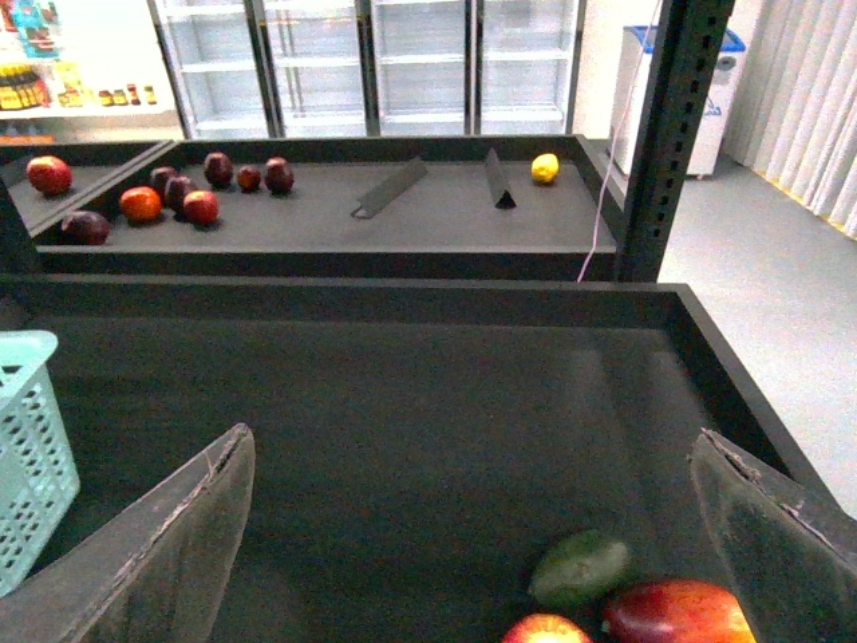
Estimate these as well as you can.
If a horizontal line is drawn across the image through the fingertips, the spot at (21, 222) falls above it.
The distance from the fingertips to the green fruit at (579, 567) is 423 mm.
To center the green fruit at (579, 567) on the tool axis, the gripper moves 122 mm right and 341 mm down.
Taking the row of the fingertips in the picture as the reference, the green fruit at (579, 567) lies below it.
